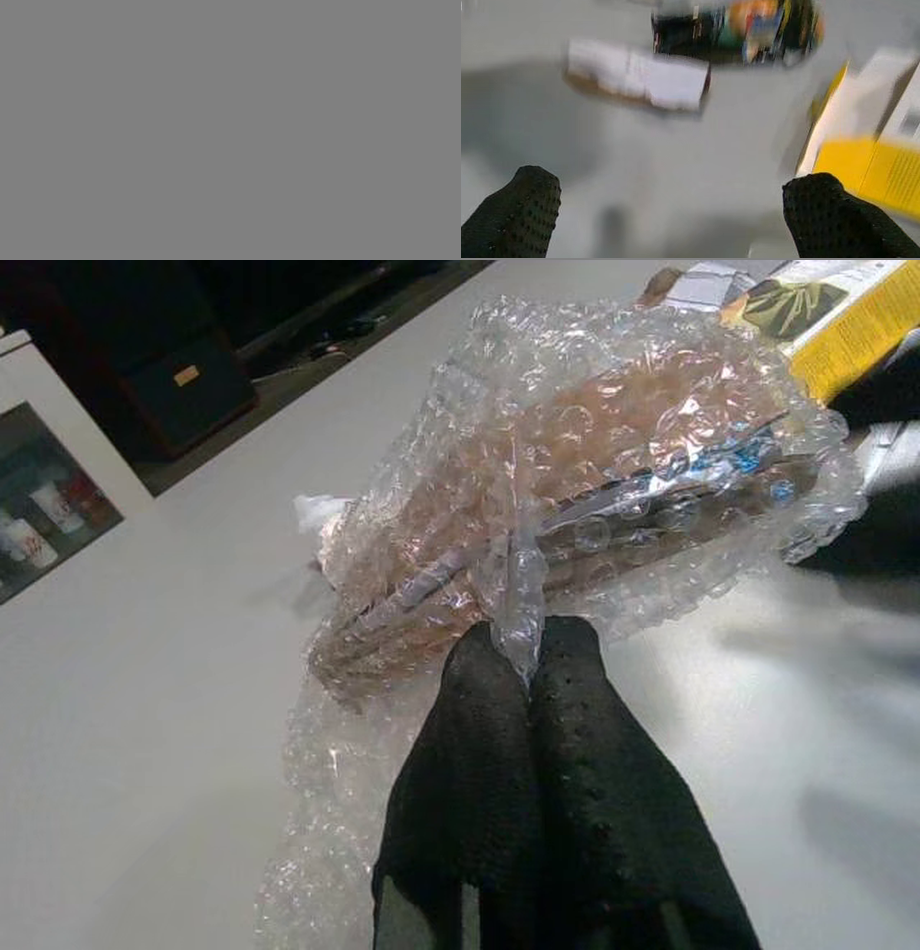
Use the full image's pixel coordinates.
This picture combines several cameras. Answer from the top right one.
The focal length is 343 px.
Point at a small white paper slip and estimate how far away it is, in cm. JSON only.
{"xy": [637, 76], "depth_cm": 19.6}
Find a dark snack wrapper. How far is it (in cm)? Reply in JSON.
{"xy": [740, 31], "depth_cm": 20.7}
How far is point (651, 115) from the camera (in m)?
0.20
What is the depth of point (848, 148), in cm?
17.0
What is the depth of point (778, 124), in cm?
20.6
